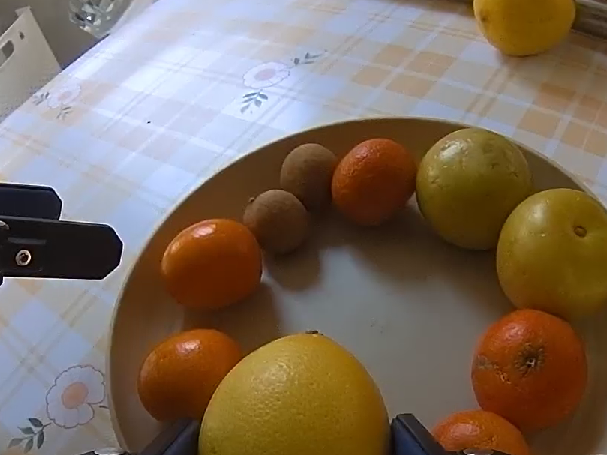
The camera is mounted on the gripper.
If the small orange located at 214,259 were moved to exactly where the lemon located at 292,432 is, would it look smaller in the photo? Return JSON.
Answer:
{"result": "no"}
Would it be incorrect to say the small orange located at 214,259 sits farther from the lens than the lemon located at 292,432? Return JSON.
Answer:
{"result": "no"}
